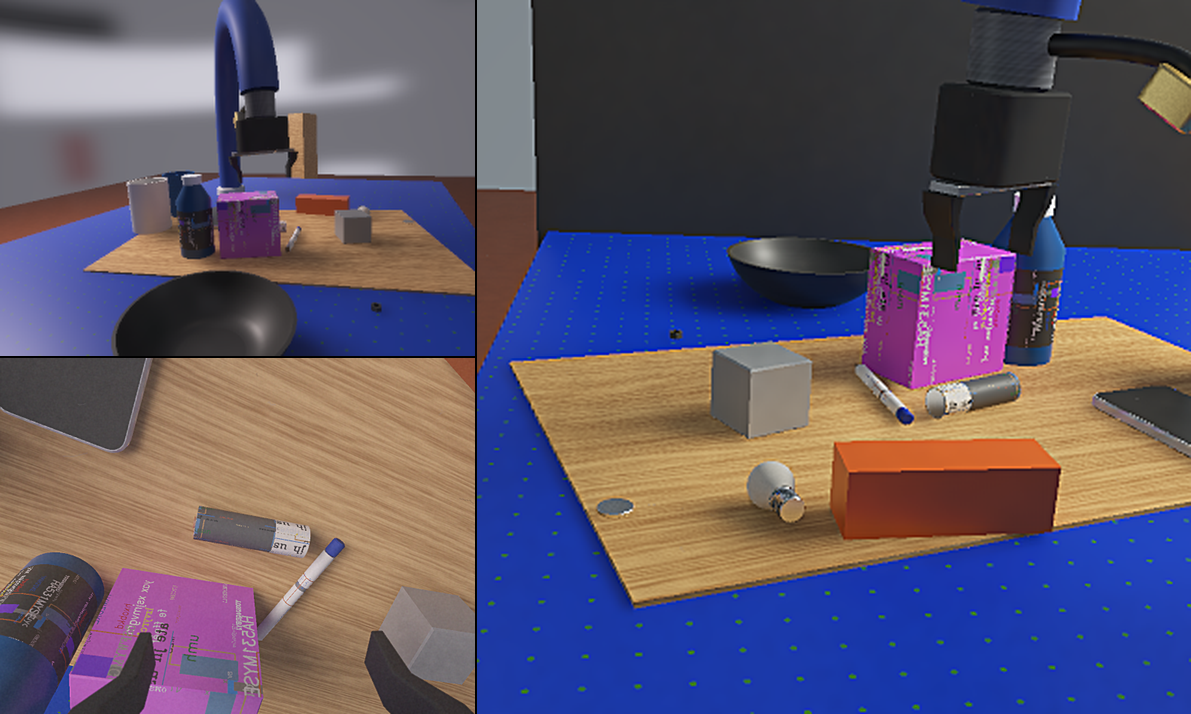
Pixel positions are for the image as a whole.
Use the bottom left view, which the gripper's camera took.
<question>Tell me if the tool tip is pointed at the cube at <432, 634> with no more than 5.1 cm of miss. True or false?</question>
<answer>False</answer>
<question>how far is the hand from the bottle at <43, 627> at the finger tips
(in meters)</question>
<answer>0.119 m</answer>
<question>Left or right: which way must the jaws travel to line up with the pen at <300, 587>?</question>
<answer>Right</answer>
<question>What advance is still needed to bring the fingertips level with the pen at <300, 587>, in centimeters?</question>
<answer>9.5 cm</answer>
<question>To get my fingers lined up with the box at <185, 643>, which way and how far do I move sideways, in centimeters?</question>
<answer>Left 3.8 cm</answer>
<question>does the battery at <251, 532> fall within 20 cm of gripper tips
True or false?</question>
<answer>True</answer>
